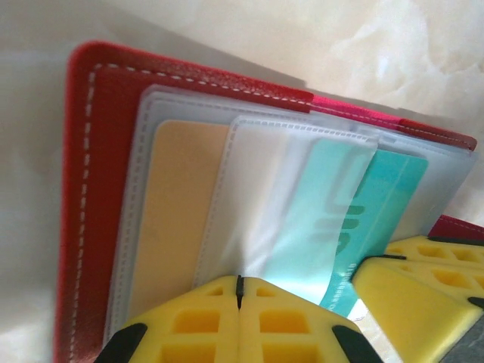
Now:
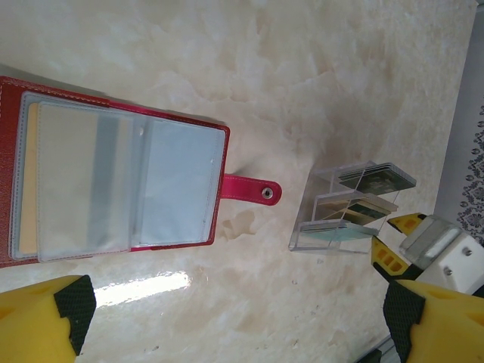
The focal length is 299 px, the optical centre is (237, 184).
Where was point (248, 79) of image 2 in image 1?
out of view
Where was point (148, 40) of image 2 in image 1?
out of view
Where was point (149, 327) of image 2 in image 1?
out of view
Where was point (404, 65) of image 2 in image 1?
out of view
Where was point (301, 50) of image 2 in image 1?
out of view
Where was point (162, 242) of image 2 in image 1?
hidden
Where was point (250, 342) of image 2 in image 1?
out of view
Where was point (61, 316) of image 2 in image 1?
on the gripper
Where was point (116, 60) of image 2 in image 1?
out of view
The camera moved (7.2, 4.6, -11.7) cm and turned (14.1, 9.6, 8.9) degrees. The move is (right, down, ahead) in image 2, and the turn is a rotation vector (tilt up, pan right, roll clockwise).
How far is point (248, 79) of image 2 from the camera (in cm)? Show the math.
Same point in image 1: out of view, so can't triangulate
Estimated depth ≈ 26.3 cm
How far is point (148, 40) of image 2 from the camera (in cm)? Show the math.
Same point in image 1: out of view, so can't triangulate
Estimated depth ≈ 20.2 cm
